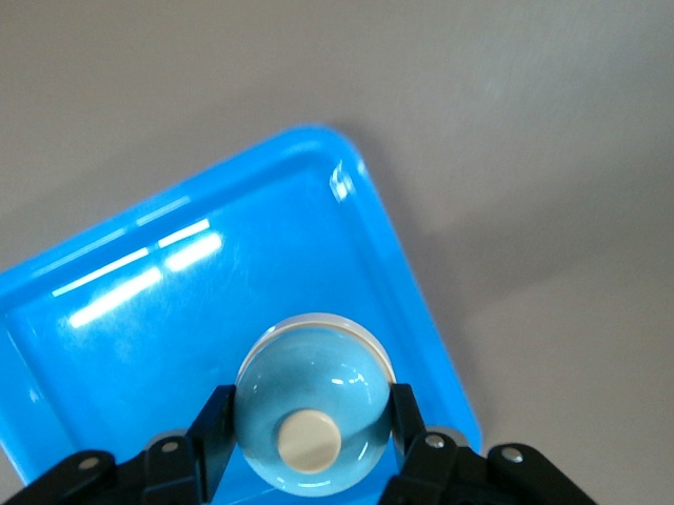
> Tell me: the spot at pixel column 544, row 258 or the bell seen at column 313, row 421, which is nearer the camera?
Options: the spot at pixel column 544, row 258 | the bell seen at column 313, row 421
the bell seen at column 313, row 421
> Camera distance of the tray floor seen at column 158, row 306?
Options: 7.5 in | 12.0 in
12.0 in
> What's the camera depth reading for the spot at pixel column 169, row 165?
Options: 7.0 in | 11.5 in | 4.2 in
11.5 in
